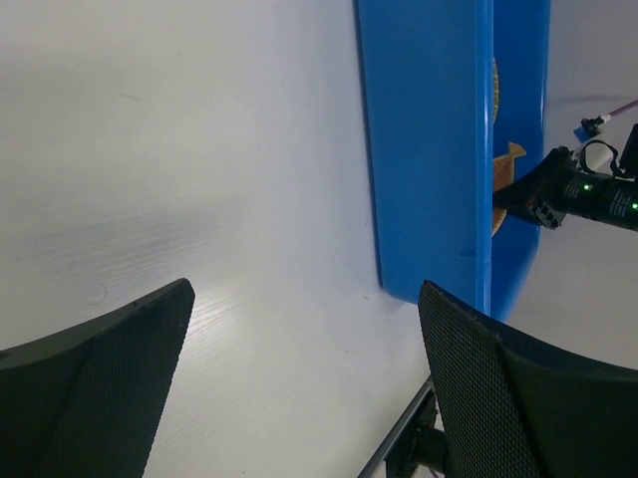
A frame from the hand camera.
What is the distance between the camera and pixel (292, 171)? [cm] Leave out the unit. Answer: 36.4
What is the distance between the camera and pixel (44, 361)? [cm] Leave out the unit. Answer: 7.1
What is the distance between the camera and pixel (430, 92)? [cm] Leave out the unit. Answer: 38.5
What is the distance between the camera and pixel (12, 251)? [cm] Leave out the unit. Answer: 19.5
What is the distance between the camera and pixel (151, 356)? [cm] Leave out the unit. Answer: 11.2
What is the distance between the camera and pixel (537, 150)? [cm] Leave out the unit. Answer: 64.2
